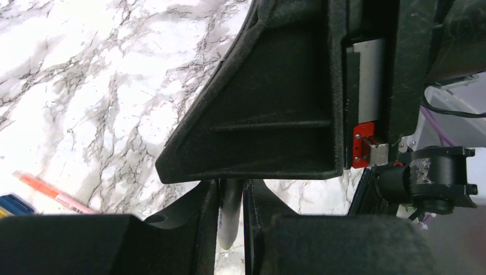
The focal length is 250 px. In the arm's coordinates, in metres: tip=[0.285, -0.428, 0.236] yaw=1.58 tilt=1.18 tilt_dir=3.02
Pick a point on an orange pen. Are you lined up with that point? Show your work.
Orange pen: pixel (27, 179)
Spot straight below the gripper: (233, 171)
Error right in the picture ≈ -0.194 m
Error up in the picture ≈ 0.016 m (as if seen from straight overhead; perspective puts the point's pixel below the landing spot)
Picture right, in the arm's axes = (cos(yaw), sin(yaw)) = (cos(1.58), sin(1.58)) = (-0.009, 1.000)
Picture up, in the arm's axes = (-sin(yaw), cos(yaw)) = (-1.000, -0.009)
Move = error right * picture right + error up * picture up = -0.194 * (-0.009, 1.000) + 0.016 * (-1.000, -0.009) = (-0.014, -0.194) m
New position = tip + move = (0.285, -0.428) + (-0.014, -0.194) = (0.271, -0.622) m
Distance to move = sqrt((-0.014)^2 + (-0.194)^2) = 0.195 m
Lined up (within 0.02 m)? 0.195 >= 0.02, so no
